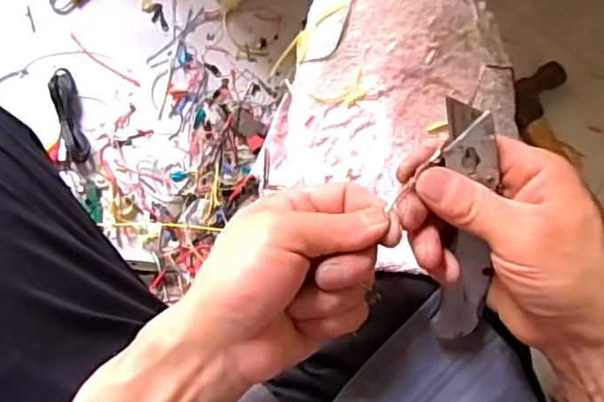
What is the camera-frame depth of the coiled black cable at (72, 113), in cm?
80.4
